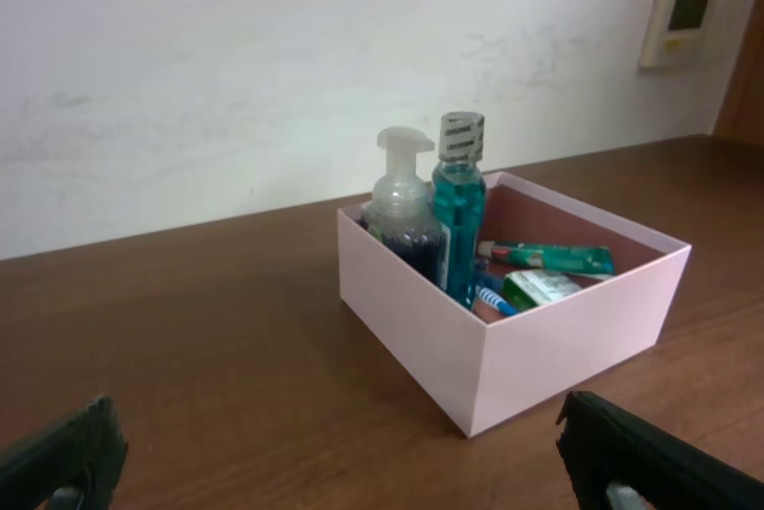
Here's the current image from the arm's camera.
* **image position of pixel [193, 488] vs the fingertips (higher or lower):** lower
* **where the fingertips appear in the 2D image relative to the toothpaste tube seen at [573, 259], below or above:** below
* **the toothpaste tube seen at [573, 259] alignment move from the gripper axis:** right 20.1 cm; down 10.9 cm
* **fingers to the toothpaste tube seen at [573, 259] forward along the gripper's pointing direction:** 29.2 cm
